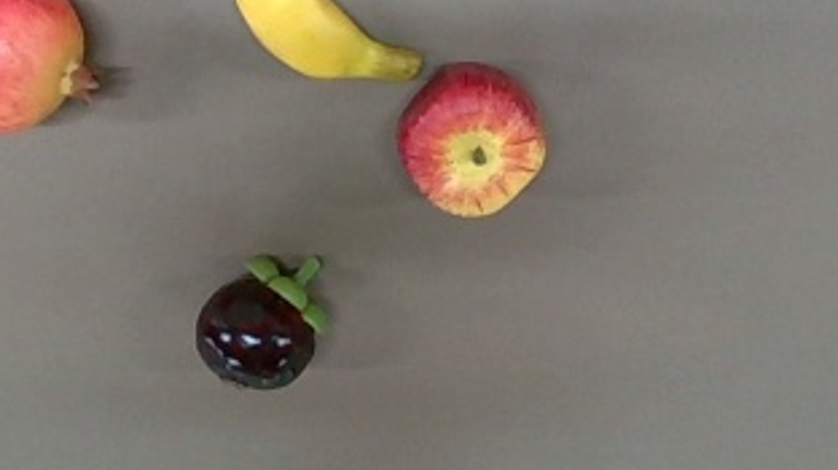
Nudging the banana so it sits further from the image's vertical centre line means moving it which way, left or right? Left.
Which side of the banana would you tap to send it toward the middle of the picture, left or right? Left.
